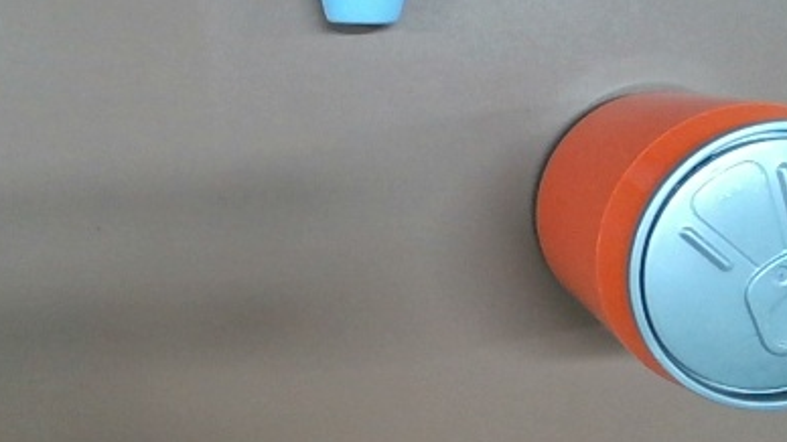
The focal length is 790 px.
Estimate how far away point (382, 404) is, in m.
0.665
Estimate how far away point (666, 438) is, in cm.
66.9
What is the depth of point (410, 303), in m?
0.647
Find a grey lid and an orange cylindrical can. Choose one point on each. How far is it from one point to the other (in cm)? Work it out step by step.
Grey lid: at (777, 252), depth ≈ 42.7 cm
Orange cylindrical can: at (678, 197), depth ≈ 42.3 cm
Offset across the image ≈ 6.4 cm
Depth offset = 42.7 - 42.3 = 0.4 cm
Straight-line distance = sqrt(offset across the image^2 + depth offset^2) = sqrt(6.4^2 + 0.4^2) = 6.4 cm
